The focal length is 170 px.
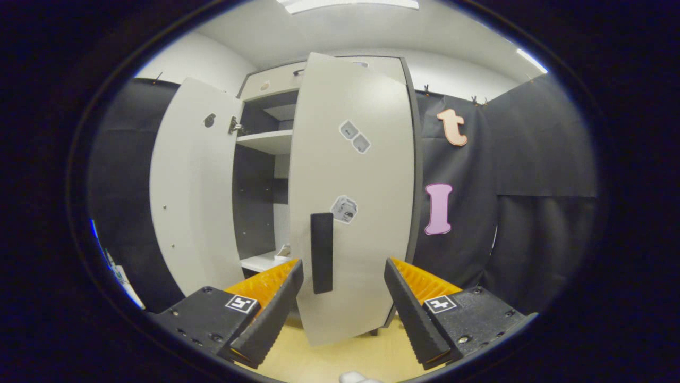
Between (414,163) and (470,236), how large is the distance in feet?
2.86

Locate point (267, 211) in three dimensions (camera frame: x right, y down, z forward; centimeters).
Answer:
(-30.2, 7.2, 65.4)

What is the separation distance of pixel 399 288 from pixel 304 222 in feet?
0.66

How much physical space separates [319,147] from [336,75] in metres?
0.19

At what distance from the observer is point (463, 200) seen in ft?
2.69

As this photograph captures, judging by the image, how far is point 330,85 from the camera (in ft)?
0.89

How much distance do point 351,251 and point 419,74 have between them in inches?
54.02

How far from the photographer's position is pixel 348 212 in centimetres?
30.8

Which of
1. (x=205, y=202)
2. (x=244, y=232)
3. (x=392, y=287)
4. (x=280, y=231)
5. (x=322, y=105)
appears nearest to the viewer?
(x=392, y=287)

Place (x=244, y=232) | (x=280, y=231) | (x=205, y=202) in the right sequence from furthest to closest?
(x=280, y=231)
(x=244, y=232)
(x=205, y=202)

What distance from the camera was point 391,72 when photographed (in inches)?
13.51

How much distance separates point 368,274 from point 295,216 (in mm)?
218

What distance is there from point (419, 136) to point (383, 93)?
5.40 inches

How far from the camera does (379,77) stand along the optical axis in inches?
12.19

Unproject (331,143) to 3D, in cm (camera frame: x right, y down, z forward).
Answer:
(-1.7, -10.2, 28.4)

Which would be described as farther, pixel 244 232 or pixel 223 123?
pixel 244 232

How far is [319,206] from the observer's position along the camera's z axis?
0.28 metres

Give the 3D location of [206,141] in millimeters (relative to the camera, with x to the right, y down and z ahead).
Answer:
(-340, -157, 315)

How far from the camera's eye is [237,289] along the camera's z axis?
83mm

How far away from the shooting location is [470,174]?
80.4 centimetres

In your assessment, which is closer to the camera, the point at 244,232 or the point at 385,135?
the point at 385,135

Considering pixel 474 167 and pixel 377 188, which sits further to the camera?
pixel 474 167

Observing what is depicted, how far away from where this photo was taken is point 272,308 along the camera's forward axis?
0.07m
